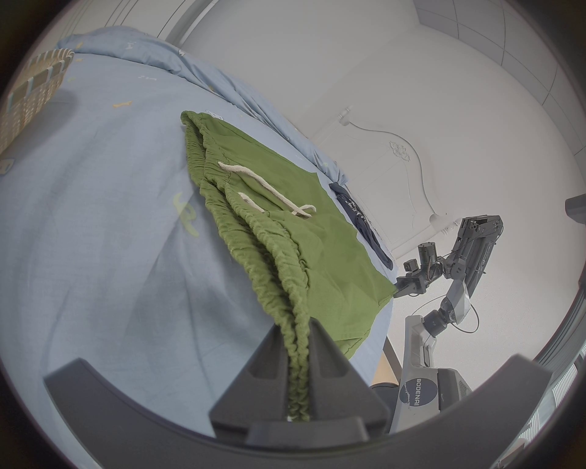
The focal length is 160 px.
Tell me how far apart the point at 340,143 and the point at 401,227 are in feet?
3.11

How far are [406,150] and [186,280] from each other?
1.50 metres

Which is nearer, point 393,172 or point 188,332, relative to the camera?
point 188,332

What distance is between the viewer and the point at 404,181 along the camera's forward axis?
1022 millimetres

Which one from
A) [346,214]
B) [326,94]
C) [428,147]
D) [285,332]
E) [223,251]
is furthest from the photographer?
[326,94]

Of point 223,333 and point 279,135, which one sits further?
point 279,135

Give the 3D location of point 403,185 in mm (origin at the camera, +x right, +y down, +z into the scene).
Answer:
(847, -377, 1030)

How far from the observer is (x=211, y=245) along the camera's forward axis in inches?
5.45

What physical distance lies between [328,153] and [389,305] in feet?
4.79

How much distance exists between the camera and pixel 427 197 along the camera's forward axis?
0.92 m

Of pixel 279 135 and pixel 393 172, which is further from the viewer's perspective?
pixel 393 172

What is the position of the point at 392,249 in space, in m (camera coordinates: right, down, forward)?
(0.763, 0.107, 1.091)

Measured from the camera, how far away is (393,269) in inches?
30.48

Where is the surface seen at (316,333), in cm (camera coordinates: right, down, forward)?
(1.2, 4.9, 7.1)

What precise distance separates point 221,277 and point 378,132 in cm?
158.6

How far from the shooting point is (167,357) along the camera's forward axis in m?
0.07

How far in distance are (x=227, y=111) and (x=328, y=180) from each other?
59.1 cm

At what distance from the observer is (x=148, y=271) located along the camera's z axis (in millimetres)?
86

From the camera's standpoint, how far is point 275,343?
0.211 ft

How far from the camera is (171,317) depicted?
0.08 m

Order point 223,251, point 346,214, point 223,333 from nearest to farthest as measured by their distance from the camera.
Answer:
point 223,333 → point 223,251 → point 346,214

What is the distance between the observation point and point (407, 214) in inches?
40.19

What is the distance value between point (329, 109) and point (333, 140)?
446 mm
